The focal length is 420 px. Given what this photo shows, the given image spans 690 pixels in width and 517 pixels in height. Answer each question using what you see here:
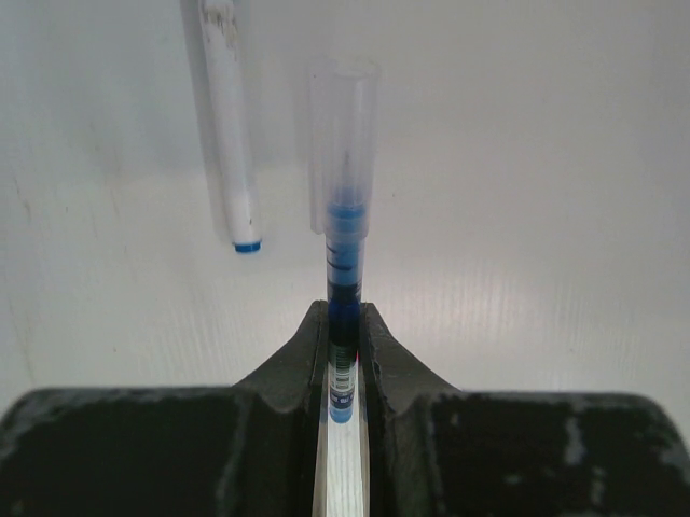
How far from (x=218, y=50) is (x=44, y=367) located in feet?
0.63

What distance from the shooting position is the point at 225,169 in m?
0.20

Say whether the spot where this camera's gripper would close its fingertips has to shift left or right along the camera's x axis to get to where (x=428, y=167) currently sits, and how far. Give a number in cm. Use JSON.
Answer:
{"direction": "right", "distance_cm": 4.4}

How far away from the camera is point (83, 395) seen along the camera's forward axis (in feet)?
0.11

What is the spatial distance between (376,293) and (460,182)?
7.5 cm

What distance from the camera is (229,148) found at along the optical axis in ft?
0.64

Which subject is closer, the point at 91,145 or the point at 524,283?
the point at 91,145

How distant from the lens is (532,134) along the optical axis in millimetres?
216

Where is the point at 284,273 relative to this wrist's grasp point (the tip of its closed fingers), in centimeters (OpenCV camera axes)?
(-3.2, -1.1, 7.7)

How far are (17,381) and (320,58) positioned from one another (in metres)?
0.24

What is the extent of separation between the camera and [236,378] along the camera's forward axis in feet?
0.80

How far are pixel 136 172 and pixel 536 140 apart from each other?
0.20 metres

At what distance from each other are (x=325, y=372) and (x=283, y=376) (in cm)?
1.8

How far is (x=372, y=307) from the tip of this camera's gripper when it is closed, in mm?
18

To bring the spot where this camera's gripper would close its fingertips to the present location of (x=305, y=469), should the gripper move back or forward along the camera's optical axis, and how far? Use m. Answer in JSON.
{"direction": "back", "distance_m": 0.089}

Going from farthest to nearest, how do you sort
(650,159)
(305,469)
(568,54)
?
(650,159), (568,54), (305,469)

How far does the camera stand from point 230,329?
0.764ft

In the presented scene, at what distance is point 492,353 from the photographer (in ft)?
0.84

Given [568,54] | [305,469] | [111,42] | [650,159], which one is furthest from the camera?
[650,159]

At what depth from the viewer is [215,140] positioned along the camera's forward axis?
0.657 ft

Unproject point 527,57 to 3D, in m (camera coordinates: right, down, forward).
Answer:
(0.088, -0.099, 0.204)

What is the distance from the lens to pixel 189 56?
188mm

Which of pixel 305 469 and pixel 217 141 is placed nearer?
pixel 305 469

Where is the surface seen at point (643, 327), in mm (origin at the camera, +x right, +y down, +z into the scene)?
(188, 44, 264)

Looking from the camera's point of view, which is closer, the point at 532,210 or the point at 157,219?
the point at 157,219

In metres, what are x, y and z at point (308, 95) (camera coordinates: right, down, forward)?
(-0.019, -0.078, 0.198)

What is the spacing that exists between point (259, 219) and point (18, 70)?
12.1 cm
